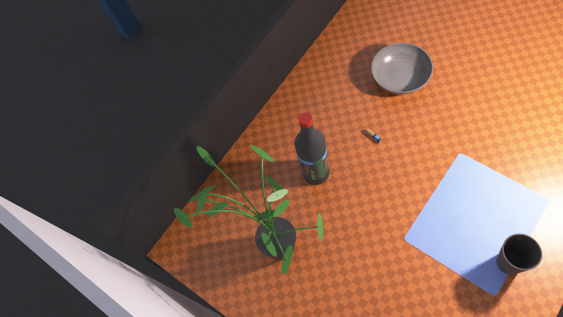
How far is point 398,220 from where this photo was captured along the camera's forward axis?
1260mm

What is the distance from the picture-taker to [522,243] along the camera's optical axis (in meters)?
1.127

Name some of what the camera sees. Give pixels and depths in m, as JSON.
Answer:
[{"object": "cup", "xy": [519, 254], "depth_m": 1.166}, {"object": "bottle", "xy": [311, 151], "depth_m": 1.161}, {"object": "bowl", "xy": [401, 68], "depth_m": 1.451}]

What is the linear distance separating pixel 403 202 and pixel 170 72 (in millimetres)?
1877

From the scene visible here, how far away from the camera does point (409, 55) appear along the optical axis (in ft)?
4.756

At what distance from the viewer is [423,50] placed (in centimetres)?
141.5

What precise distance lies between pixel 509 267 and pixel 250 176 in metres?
0.695

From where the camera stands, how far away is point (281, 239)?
118.7 cm

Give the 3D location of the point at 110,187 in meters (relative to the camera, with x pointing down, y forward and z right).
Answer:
(0.148, 2.509, -0.887)

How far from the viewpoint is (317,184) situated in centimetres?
133.2

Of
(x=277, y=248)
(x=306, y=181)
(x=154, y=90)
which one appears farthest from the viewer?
(x=154, y=90)

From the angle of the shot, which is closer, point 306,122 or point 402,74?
point 306,122

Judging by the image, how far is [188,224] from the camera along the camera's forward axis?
3.031 feet

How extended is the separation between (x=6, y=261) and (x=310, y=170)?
191.3cm

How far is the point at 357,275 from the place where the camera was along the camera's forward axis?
1.215 metres

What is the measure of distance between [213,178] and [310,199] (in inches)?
11.31

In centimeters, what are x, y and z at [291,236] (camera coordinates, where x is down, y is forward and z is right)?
(19.0, 118.7, 2.4)
